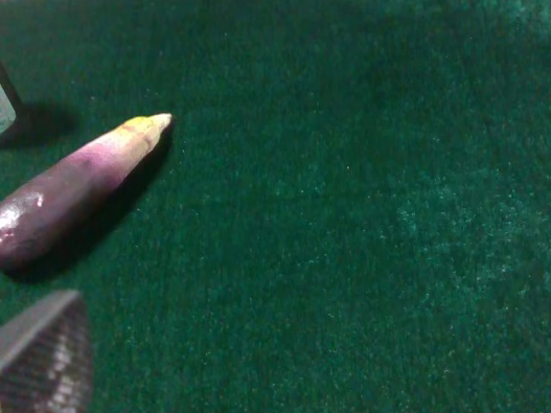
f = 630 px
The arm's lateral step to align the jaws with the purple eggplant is 172 mm to the left.
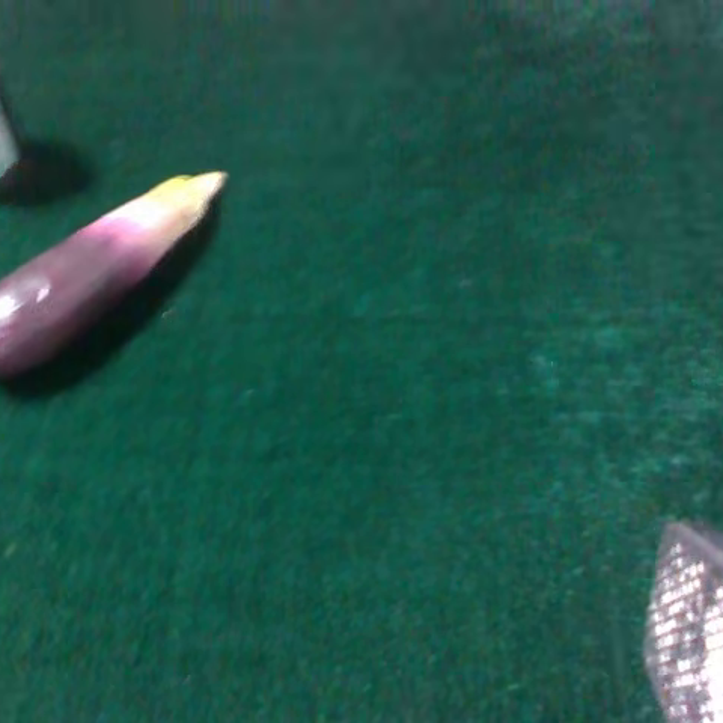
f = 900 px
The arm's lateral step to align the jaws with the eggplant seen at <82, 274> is 99 mm to the left.
